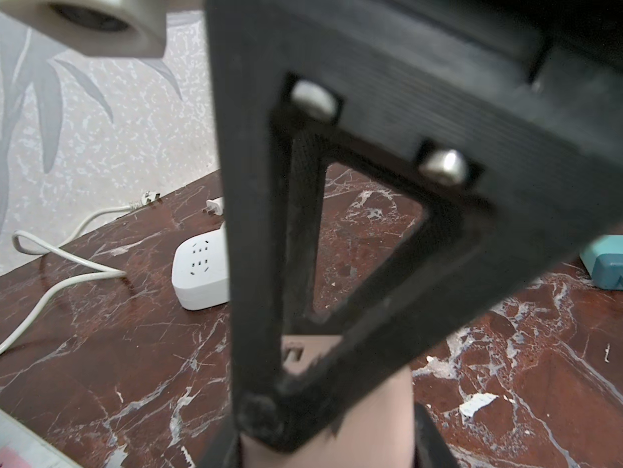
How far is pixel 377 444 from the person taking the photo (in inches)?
2.89

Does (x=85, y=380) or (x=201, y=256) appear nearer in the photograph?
(x=85, y=380)

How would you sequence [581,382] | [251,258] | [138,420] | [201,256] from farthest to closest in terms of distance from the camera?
[201,256], [138,420], [581,382], [251,258]

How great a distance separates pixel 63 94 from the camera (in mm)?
511

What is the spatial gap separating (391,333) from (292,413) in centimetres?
2.7

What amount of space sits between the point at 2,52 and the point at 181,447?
0.516 m

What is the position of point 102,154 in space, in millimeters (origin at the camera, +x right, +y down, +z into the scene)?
(-331, -118, 562)

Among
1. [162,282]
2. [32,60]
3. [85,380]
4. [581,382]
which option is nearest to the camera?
[581,382]

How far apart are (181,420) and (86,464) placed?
61 millimetres

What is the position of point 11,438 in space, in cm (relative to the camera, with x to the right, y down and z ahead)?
(-18.7, 12.0, 22.7)

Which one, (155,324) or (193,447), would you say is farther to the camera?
(155,324)

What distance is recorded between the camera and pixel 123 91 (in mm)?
567

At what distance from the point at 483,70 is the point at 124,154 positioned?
2.120 feet

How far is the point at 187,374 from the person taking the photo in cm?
28.2

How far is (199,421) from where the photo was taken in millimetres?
246

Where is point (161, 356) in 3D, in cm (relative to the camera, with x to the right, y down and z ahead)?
(-12.9, 9.9, 30.4)

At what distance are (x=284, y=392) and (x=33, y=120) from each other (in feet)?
1.953

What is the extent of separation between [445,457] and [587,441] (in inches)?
7.40

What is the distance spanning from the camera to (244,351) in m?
0.068

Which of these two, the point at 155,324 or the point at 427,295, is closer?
the point at 427,295

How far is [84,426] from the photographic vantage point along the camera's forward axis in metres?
0.261

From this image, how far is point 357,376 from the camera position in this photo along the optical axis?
0.207 feet

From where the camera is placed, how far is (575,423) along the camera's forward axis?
0.641 ft
